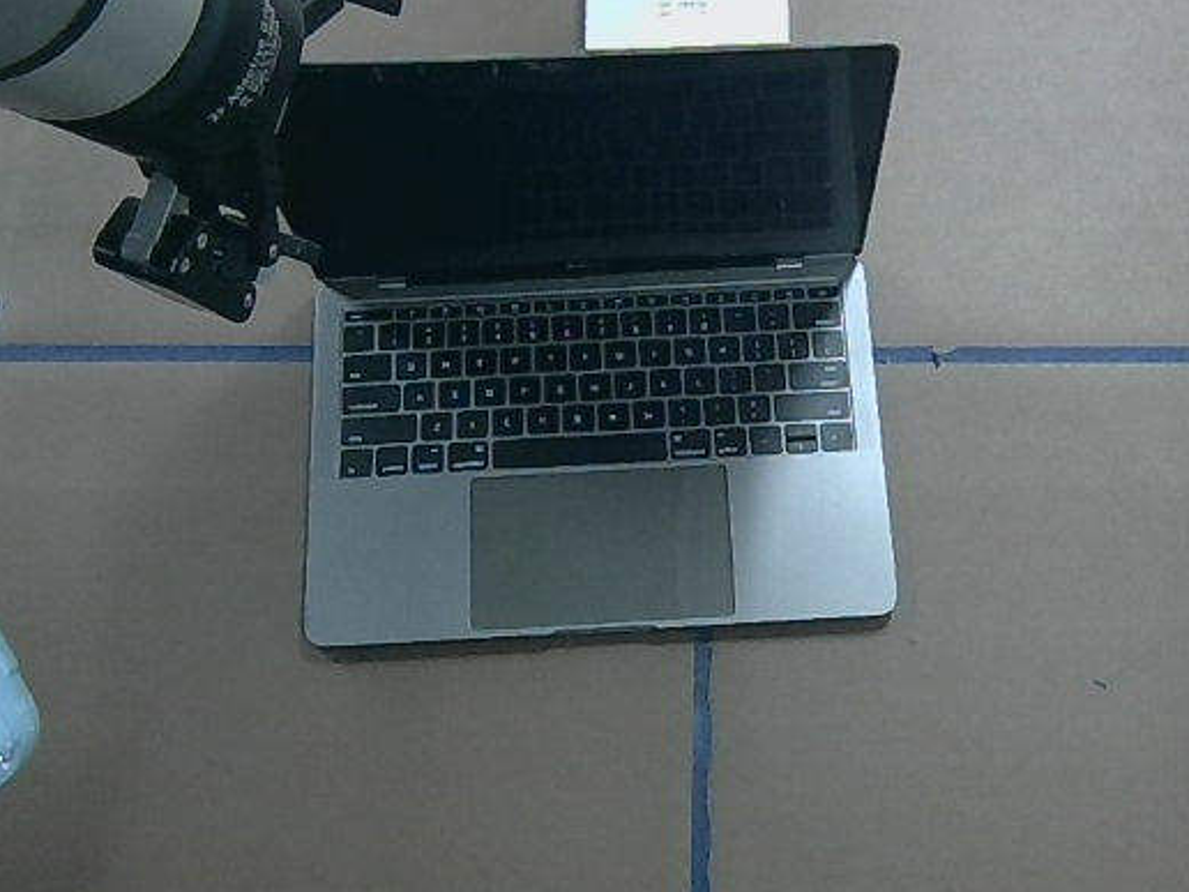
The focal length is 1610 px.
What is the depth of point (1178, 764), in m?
0.820
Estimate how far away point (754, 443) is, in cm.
86.8
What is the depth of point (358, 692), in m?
0.828
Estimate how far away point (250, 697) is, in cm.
82.6
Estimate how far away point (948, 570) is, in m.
0.854
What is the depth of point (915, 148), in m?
0.944
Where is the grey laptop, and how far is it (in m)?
(584, 339), 0.893 m
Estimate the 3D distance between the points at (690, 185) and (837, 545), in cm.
23.1
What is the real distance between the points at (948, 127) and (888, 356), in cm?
15.7
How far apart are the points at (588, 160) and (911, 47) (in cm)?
21.3
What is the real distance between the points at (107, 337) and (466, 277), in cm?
20.2
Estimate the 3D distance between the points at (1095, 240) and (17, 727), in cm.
71.3
